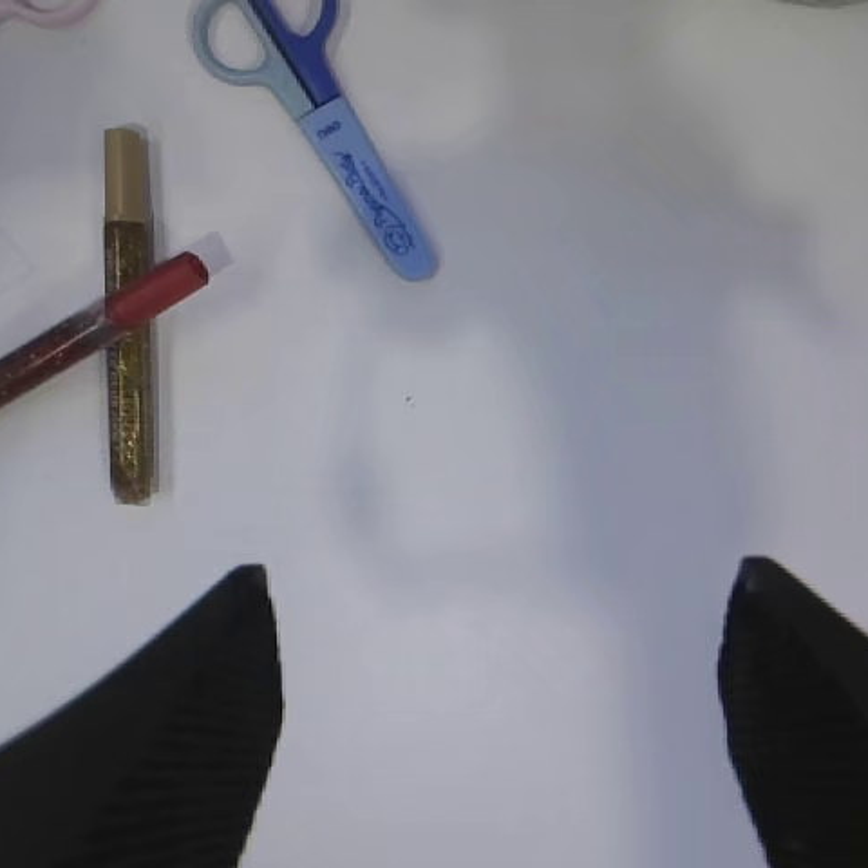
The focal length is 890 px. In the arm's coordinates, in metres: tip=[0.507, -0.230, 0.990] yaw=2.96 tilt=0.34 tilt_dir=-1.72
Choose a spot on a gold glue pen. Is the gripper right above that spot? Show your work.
Gold glue pen: at (131, 366)
Where the gripper would land: (493, 421)
Gap right in the image ~ -0.125 m
Gap up in the image ~ 0.020 m
Image right, in the arm's axes = (cos(yaw), sin(yaw)) = (cos(2.96), sin(2.96)) = (-0.984, 0.181)
Image up, in the arm's axes = (-sin(yaw), cos(yaw)) = (-0.181, -0.984)
Move = gap right * image right + gap up * image up = -0.125 * (-0.984, 0.181) + 0.020 * (-0.181, -0.984) = (0.119, -0.042) m
New position = tip + move = (0.507, -0.230) + (0.119, -0.042) = (0.626, -0.272) m
Length of the move = sqrt(0.119**2 + (-0.042)**2) = 0.126 m
Lined up (within 0.02 m)? 0.126 >= 0.02, so no
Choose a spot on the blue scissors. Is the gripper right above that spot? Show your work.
Blue scissors: at (295, 71)
Where the gripper would land: (493, 421)
Gap right in the image ~ -0.069 m
Gap up in the image ~ 0.123 m
Image right, in the arm's axes = (cos(yaw), sin(yaw)) = (cos(2.96), sin(2.96)) = (-0.984, 0.181)
Image up, in the arm's axes = (-sin(yaw), cos(yaw)) = (-0.181, -0.984)
Move = gap right * image right + gap up * image up = -0.069 * (-0.984, 0.181) + 0.123 * (-0.181, -0.984) = (0.046, -0.134) m
New position = tip + move = (0.507, -0.230) + (0.046, -0.134) = (0.553, -0.364) m
Length of the move = sqrt(0.046**2 + (-0.134)**2) = 0.142 m
Lined up (within 0.02 m)? 0.142 >= 0.02, so no
